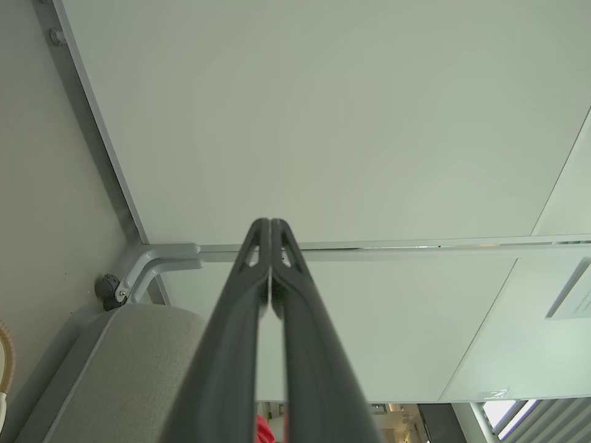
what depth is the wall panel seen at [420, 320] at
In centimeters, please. 117.0 centimeters
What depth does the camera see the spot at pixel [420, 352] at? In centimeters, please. 130.0 centimeters
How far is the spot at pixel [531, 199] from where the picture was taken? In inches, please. 34.1 inches
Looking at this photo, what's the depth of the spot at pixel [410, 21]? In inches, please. 23.4 inches
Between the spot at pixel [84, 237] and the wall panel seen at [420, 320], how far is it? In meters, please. 1.146 meters
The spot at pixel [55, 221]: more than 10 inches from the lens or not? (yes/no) yes
